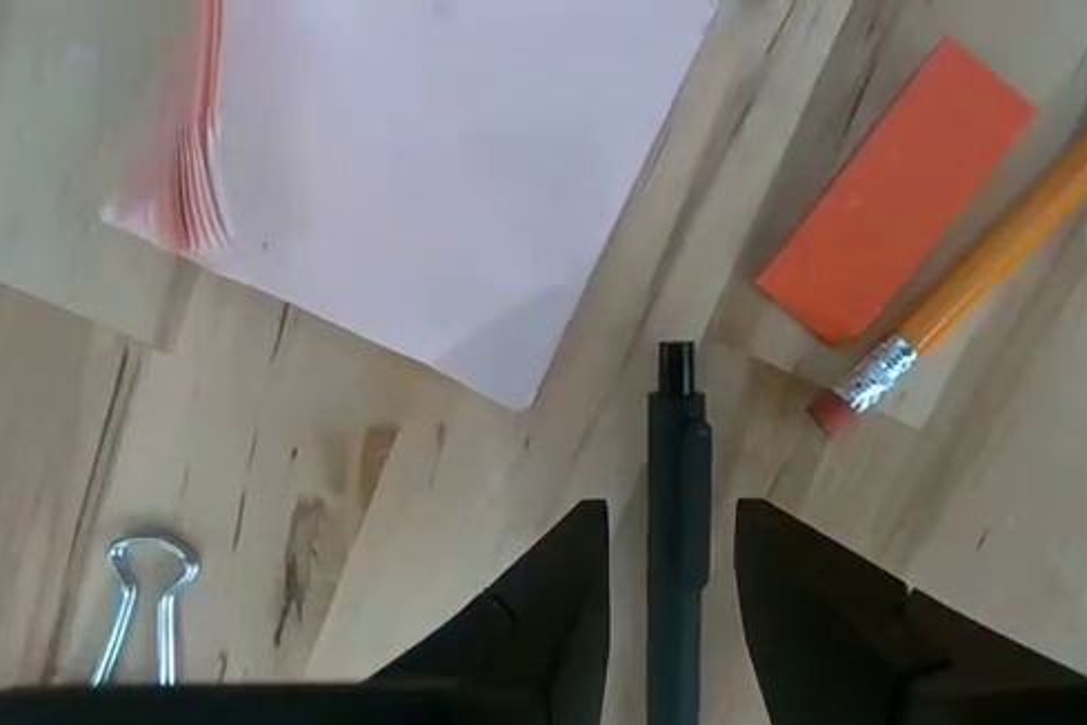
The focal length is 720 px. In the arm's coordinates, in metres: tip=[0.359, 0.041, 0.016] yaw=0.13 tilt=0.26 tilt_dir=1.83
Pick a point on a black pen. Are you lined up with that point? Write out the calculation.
Black pen: at (672, 477)
Spot straight below the gripper: (676, 492)
Offset right in the image ≈ -0.001 m
Offset up in the image ≈ 0.003 m
Image right, in the arm's axes = (cos(yaw), sin(yaw)) = (cos(0.13), sin(0.13)) = (0.992, 0.130)
Image up, in the arm's axes = (-sin(yaw), cos(yaw)) = (-0.130, 0.992)
Move = offset right × image right + offset up × image up = -0.001 × (0.992, 0.130) + 0.003 × (-0.130, 0.992) = (-0.001, 0.003) m
New position = tip + move = (0.359, 0.041) + (-0.001, 0.003) = (0.358, 0.044) m
Length of the move = √((-0.001)² + 0.003²) = 0.003 m
Lined up (within 0.02 m)? 0.003 < 0.02, so yes
